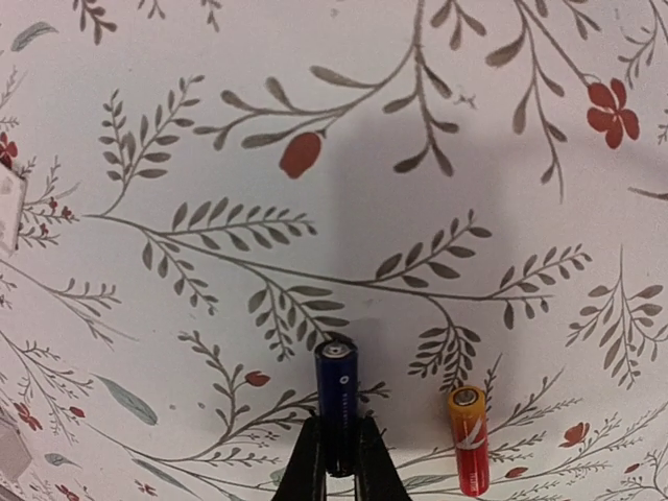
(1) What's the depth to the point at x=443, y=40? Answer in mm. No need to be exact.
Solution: 67
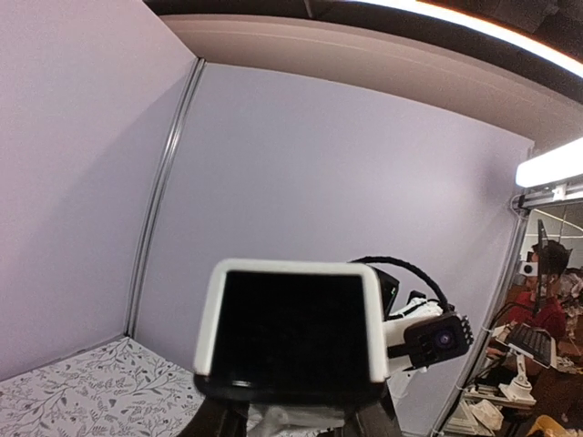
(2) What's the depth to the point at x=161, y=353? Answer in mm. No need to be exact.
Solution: 898
